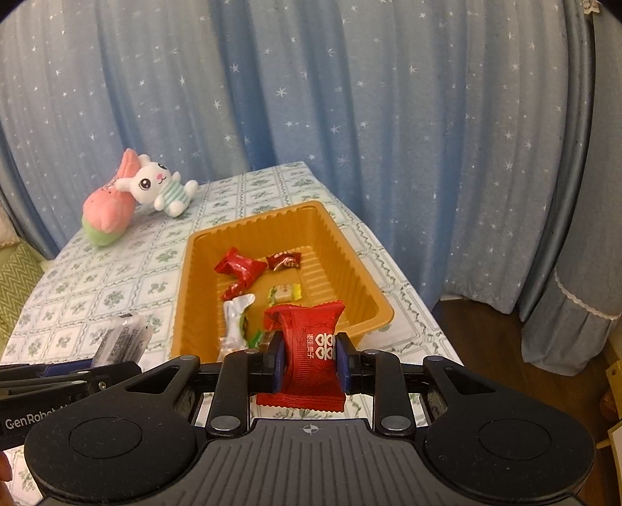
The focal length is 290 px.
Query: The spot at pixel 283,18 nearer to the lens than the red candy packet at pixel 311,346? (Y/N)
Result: N
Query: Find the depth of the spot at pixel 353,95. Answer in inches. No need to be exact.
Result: 29
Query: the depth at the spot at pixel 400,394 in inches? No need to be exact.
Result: 3
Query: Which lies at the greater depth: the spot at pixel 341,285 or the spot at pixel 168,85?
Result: spot at pixel 168,85
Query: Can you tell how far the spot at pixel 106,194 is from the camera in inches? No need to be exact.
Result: 22
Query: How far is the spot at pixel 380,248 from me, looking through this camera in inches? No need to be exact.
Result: 17
